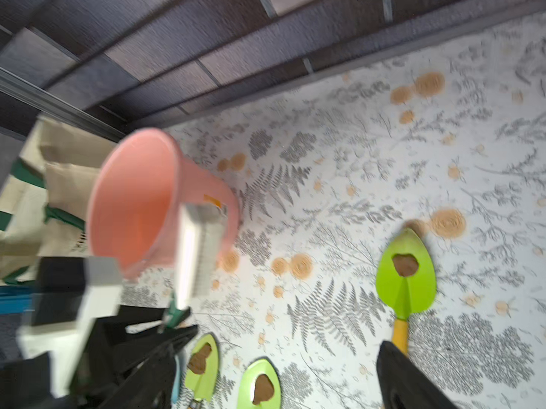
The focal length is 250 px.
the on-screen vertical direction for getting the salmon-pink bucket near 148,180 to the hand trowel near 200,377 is down
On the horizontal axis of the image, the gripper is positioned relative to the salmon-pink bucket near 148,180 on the right.
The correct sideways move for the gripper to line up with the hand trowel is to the left.
